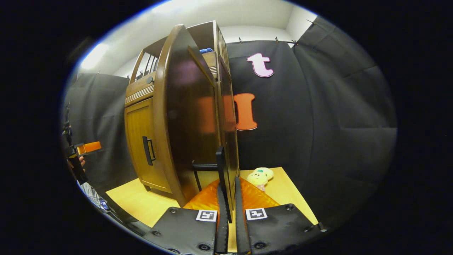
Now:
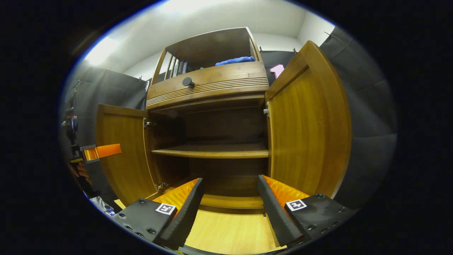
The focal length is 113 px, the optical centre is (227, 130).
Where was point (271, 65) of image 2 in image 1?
[249, 55]
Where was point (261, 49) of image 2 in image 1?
[240, 39]
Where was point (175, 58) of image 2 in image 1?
[153, 57]
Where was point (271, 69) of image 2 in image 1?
[248, 58]
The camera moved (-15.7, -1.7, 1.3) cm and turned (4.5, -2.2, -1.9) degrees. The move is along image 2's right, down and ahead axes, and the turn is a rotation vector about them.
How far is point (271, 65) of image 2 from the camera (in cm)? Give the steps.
Same point in image 1: (249, 55)
Lens distortion: too large to triangulate
Estimated depth ≈ 83.9 cm
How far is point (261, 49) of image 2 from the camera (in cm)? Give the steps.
Same point in image 1: (240, 39)
Lens distortion: too large to triangulate
Estimated depth ≈ 87.0 cm
